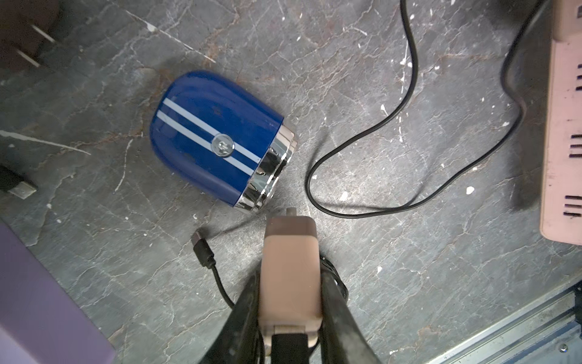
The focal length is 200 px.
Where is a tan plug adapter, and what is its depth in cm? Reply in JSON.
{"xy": [289, 248], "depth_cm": 9.3}
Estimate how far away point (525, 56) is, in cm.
15.2
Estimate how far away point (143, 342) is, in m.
0.15
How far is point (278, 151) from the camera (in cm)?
10.7
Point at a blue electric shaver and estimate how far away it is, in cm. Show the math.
Location: (217, 138)
Opposite edges: (194, 185), (248, 93)
Apparent size = √((248 − 194)² + (185 − 93)²) = 107 px
Physical size ≈ 5.3 cm
Distance from the camera = focal length × physical size ÷ apparent size = 200 × 5.3 ÷ 107 = 9.9 cm
